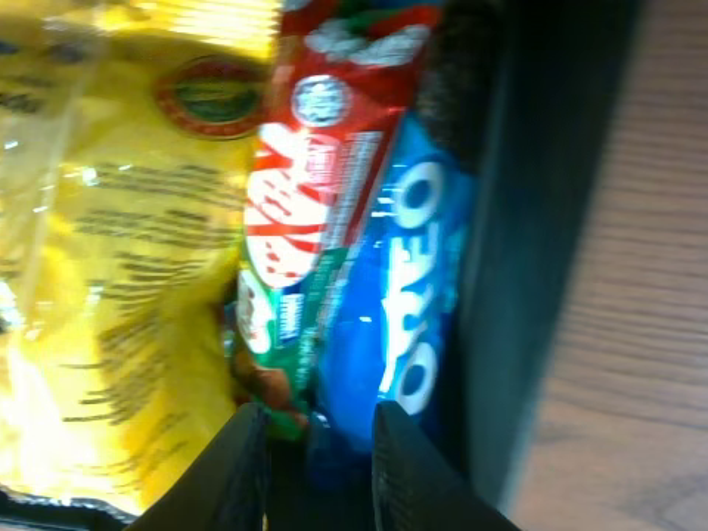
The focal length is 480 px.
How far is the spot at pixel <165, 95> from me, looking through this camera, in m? Roughly 0.109 meters from the viewpoint.
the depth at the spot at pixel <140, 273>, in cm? 11.5 centimeters from the camera.
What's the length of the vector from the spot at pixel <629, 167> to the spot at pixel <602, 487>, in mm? Just about 142 millimeters.
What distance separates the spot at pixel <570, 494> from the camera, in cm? Roughly 22.1 centimeters from the viewpoint.
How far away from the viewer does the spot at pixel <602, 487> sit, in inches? 8.6 inches.
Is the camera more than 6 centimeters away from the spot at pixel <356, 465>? yes
